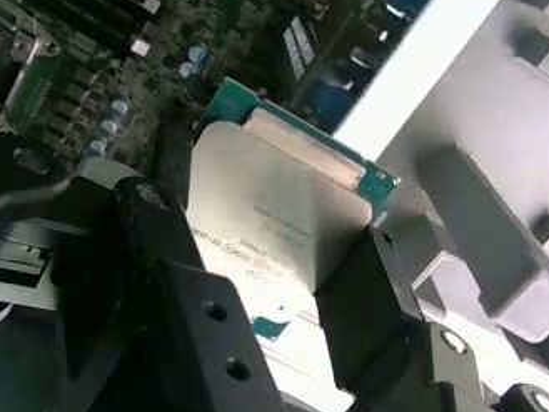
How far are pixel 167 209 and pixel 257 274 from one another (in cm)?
4.7

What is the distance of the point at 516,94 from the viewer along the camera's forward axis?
1.234 feet

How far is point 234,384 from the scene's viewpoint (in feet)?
0.24

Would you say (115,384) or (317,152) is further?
(317,152)

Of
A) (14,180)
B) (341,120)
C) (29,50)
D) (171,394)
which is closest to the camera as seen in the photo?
(171,394)

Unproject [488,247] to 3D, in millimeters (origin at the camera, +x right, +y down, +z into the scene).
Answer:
(96, 19, 306)

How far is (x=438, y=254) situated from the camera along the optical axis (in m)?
0.38

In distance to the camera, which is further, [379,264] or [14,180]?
[379,264]

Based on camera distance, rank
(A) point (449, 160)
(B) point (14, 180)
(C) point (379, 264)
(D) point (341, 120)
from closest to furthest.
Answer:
1. (B) point (14, 180)
2. (C) point (379, 264)
3. (D) point (341, 120)
4. (A) point (449, 160)

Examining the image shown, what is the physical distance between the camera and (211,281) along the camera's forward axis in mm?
90

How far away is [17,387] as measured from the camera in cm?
29.7

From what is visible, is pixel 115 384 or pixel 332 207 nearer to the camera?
pixel 115 384

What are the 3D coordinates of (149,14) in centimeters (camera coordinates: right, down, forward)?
(-6.2, -9.5, 32.8)

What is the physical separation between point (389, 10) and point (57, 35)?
7.32 inches

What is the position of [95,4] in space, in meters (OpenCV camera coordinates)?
(-0.089, -0.100, 0.328)

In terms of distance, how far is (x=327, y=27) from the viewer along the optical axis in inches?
9.95

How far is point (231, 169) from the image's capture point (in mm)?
140

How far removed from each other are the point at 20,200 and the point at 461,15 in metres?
0.14

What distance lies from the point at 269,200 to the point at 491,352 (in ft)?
1.20

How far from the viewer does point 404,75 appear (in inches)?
7.84

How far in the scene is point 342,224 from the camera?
5.83 inches

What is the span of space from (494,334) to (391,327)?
1.167ft
